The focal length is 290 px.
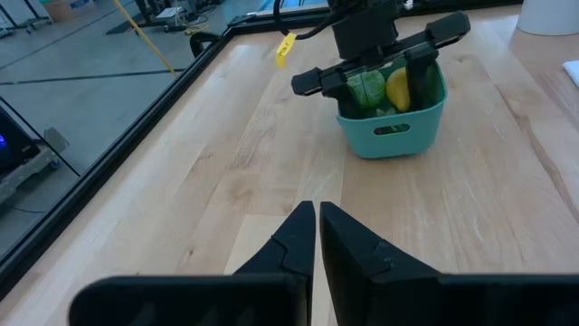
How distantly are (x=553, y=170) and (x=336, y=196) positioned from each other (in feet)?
0.672

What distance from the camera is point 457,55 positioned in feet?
1.524

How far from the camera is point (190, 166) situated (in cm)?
37.4

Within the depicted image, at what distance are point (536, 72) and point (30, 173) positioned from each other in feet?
8.213

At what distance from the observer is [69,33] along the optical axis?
193.01 inches

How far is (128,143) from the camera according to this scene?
420 mm

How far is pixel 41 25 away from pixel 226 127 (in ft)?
22.434

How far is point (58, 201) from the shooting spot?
0.331 meters

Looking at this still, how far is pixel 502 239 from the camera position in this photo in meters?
0.233

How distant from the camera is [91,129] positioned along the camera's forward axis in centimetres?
241.6

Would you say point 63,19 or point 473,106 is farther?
point 63,19

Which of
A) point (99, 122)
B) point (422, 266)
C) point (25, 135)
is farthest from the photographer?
point (99, 122)

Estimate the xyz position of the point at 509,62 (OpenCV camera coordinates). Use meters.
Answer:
(0.318, -0.150, 0.422)

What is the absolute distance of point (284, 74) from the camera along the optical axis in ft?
1.703

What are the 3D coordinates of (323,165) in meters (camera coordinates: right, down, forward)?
(0.036, 0.000, 0.333)

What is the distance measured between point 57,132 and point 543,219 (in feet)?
8.434

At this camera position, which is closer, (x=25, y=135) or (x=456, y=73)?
(x=456, y=73)
